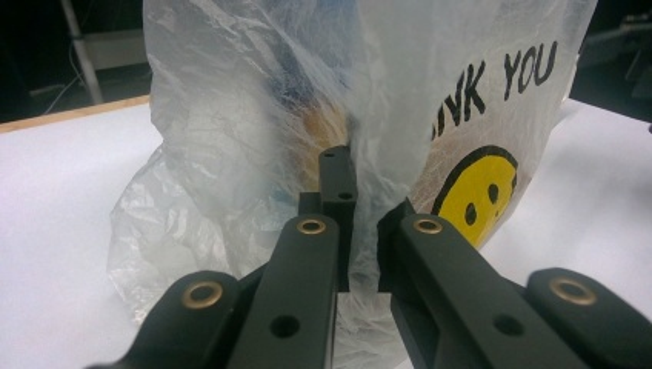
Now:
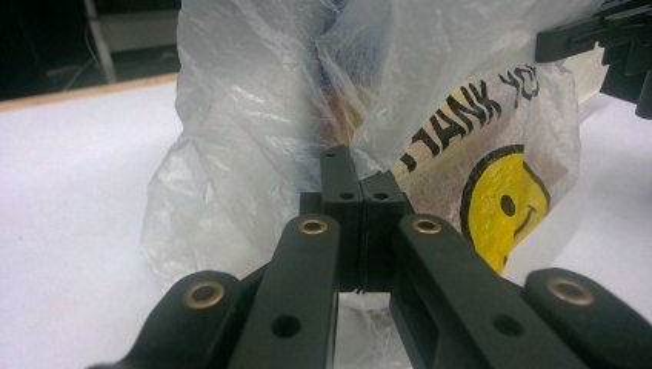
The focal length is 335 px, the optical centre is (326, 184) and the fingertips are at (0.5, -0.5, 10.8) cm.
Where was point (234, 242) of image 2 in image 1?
[207, 263]
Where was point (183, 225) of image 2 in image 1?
[151, 250]
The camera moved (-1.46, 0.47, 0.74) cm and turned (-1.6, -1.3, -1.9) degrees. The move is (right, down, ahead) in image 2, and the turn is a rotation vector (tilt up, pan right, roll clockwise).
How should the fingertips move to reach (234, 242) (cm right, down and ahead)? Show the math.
Match in image 1: (207, 263)
Lens distortion: small
With the camera's turn undone = (207, 263) rotated by (1.6, 1.3, 1.9) degrees = (214, 249)
Shift in x = 214 - 234 = -20 px
Pixels from centre = 214 - 326 = -112 px
Depth = (focal length * move right - pixels from centre * move ahead) / shift = (335 * (-1.46) - (-112) * 0.74) / (-20) = (-489.1 - (-82.88)) / (-20) = -406.22 / (-20) = 20.3 cm
Right of the camera = (x - centre x) * depth / focal length = (234 - 326) * 20.3 / 335 = -5.6 cm
Down from the camera = (y - centre y) * depth / focal length = (242 - 184) * 20.3 / 335 = 3.5 cm
Offset = (right, down, depth) - fingertips = (-5.6, 3.5, 20.3) - (0.5, -0.5, 10.8) = (-6.1, 4.0, 9.5) cm
Between the fingers? no
